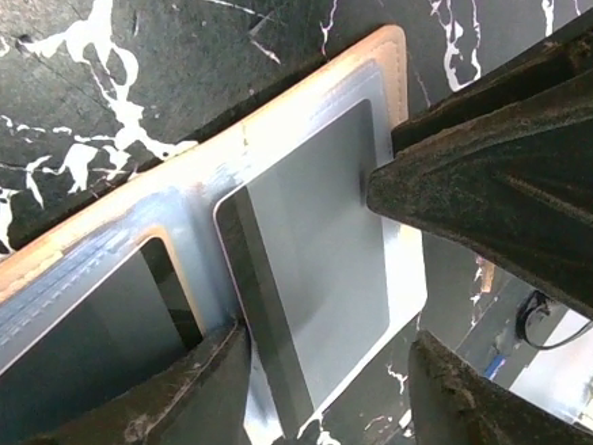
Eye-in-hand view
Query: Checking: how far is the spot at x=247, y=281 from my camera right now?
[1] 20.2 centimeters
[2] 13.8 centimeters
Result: [2] 13.8 centimeters
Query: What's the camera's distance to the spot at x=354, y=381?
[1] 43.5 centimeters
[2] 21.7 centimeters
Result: [2] 21.7 centimeters
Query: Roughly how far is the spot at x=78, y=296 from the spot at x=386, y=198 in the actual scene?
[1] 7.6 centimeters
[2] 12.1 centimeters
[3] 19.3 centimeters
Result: [1] 7.6 centimeters
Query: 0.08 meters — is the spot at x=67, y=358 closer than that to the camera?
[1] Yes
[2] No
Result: [2] No
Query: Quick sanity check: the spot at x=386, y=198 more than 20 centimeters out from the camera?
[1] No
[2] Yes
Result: [1] No
